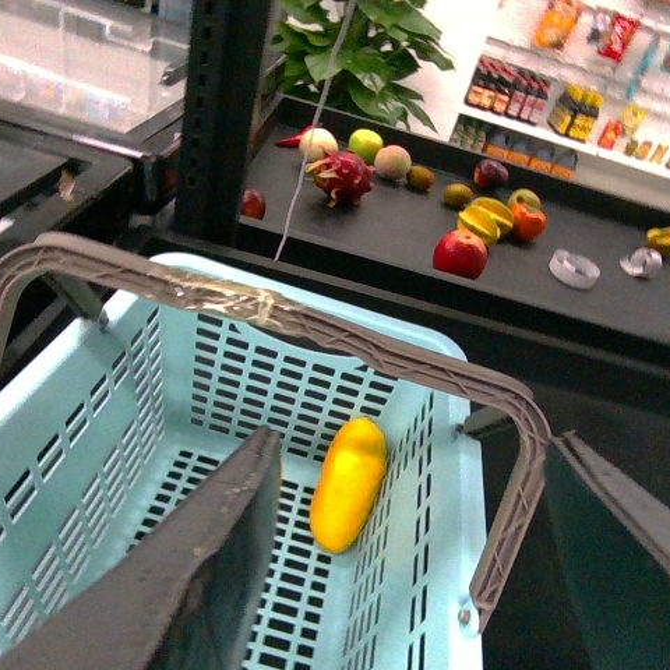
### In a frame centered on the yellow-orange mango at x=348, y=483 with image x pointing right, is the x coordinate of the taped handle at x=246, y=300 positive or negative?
negative

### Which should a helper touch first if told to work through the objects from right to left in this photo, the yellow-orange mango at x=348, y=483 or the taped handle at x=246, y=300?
the yellow-orange mango

